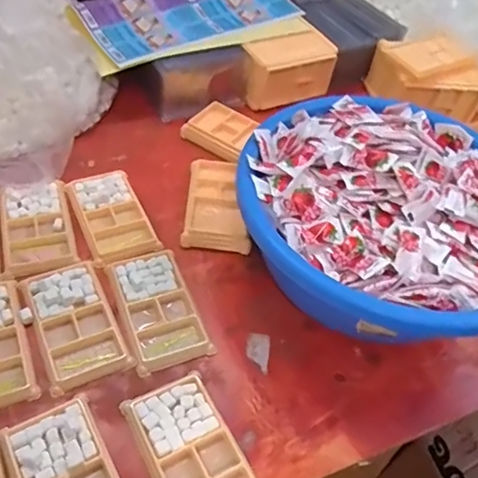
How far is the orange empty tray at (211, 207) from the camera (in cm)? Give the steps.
Endpoints: (215, 160), (215, 250)
Physical span ≈ 11.3 cm
Span in pixels = 250 - 160 = 90 px
Focal length ≈ 500 px
Distance = focal length · physical span / span in pixels = 500 · 11.3 / 90 = 62.8 cm
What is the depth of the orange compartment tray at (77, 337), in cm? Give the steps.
Endpoints: (49, 271), (93, 380)
Physical span ≈ 11.9 cm
Span in pixels = √((93 - 49)² + (380 - 271)²) = 118 px
Distance = focal length · physical span / span in pixels = 500 · 11.9 / 118 = 50.4 cm
